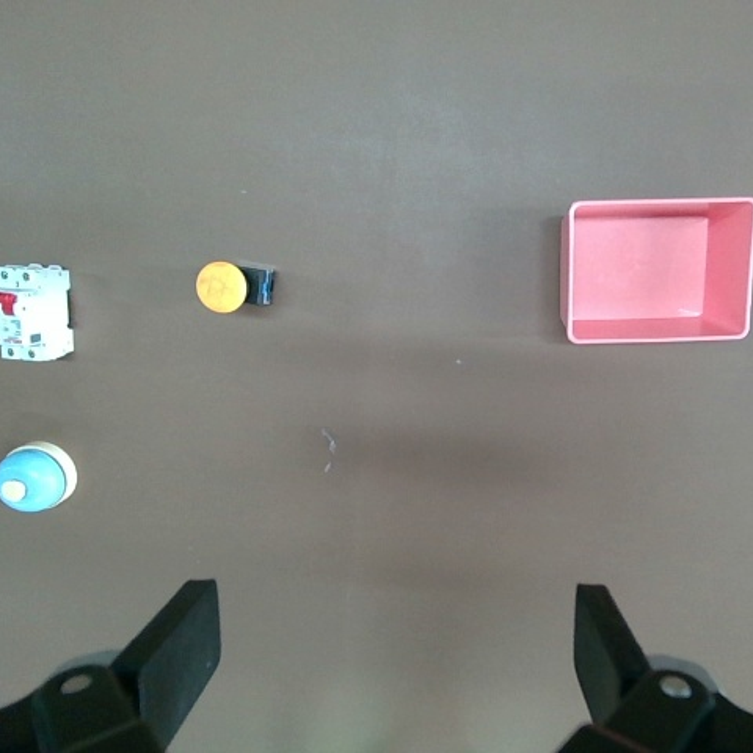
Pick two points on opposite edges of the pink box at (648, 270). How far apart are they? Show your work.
True span ~ 15.2 cm
Edges: (561, 273), (752, 268)
Span in pixels = sqrt((752 - 561)**2 + (273 - 268)**2) = 191 px
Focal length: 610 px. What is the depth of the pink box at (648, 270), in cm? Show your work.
Depth = focal length * true span / span in pixels = 610 * 15.2 / 191 = 48.5 cm
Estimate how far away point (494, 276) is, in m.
0.541
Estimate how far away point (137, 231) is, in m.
0.531
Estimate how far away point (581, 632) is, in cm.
14.2
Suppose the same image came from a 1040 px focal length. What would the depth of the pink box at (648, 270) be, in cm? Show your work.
Depth = focal length * true span / span in pixels = 1040 * 15.2 / 191 = 82.8 cm
